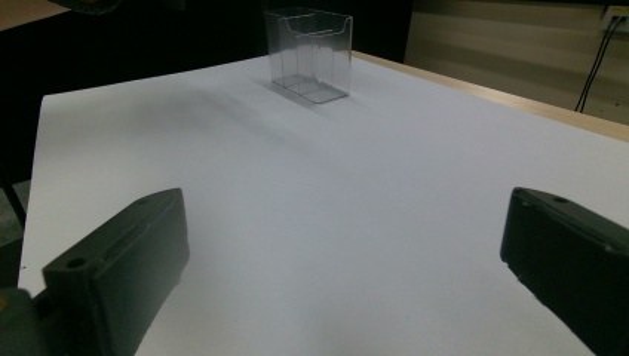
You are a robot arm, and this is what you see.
Which of point (291, 174) and point (51, 318) is at the front, depth-wise?
point (51, 318)
Guess how far point (447, 123) is from the lens. (in inches) Round it.
14in
Using depth, how far is point (491, 267) from point (447, 123), in inches? Round it.
8in
depth of point (367, 79)
(in inches) Round it.
19in
Is point (502, 113) more remote from the camera than point (491, 267)?
yes
Point (413, 195) — depth, in inches? Round it.
10in
Can you measure point (367, 79) to point (291, 174), in inches? Round it.
11in
